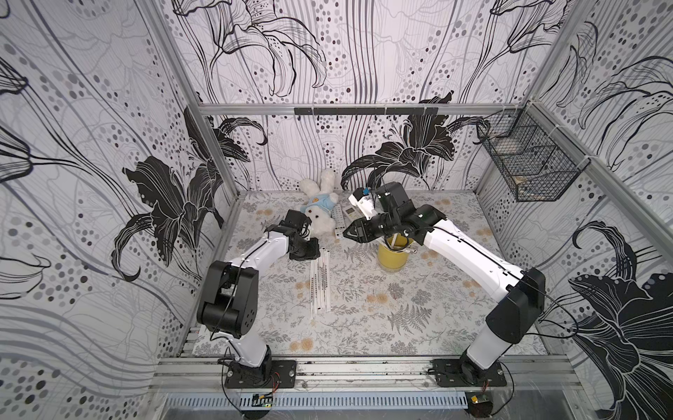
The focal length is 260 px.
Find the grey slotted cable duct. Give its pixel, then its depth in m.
(437, 401), 0.713 m
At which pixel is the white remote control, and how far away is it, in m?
(337, 213), 1.131 m
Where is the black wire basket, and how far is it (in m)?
(531, 154), 0.910 m
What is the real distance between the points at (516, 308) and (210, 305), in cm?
53.8
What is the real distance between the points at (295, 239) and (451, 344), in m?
0.590
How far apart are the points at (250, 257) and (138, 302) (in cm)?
43.3
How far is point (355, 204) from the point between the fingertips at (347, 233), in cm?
10.5
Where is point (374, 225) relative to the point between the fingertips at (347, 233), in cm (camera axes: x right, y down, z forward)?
7.1, -2.6, -9.8
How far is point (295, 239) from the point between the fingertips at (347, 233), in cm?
15.4
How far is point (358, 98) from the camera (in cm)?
93.7
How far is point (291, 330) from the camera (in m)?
0.842
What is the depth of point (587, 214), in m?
0.722
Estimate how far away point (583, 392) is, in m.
0.723
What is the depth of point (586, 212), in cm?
72.4
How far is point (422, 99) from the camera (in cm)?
94.0
